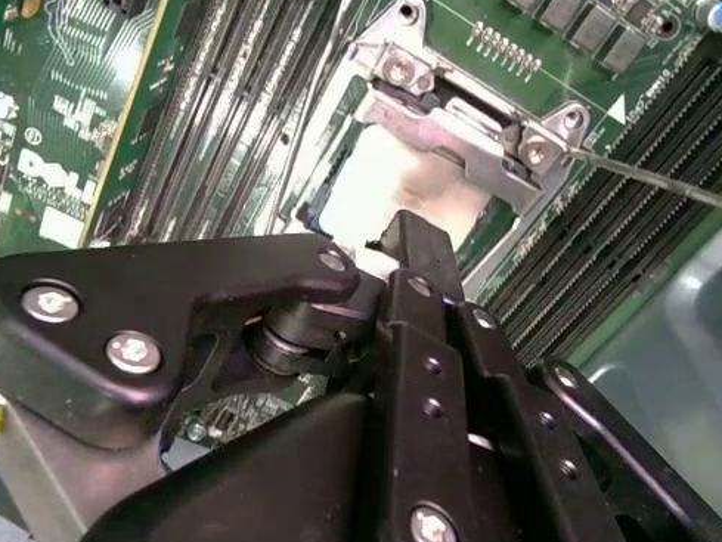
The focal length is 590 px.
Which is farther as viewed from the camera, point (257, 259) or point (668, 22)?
point (668, 22)

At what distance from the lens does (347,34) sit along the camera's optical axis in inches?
6.35

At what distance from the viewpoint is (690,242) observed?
18.7 cm

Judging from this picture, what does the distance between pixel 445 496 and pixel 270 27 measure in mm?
136

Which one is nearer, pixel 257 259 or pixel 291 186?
pixel 257 259

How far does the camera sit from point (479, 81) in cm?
16.7

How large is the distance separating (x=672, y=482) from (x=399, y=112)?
0.359 feet

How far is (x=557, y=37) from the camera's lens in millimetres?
159

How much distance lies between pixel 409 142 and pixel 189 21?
6.6 centimetres

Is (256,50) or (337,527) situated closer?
(337,527)

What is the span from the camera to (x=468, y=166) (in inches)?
6.51

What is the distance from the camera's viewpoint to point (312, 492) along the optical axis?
68mm

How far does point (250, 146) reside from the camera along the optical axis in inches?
7.00

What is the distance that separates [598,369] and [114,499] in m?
0.183

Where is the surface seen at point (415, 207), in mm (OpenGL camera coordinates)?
(17, 19, -179)

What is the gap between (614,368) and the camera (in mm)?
201

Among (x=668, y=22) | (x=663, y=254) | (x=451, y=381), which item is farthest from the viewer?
(x=663, y=254)

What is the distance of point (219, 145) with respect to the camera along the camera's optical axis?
0.583 ft

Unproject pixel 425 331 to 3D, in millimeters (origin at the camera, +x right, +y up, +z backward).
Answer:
(12, -11, -105)

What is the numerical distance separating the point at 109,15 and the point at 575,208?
0.147 m

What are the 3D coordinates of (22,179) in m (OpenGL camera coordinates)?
(-0.110, 0.030, -0.191)

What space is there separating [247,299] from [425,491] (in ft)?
0.142

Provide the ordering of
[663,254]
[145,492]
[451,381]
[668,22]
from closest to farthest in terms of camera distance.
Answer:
[145,492] → [451,381] → [668,22] → [663,254]
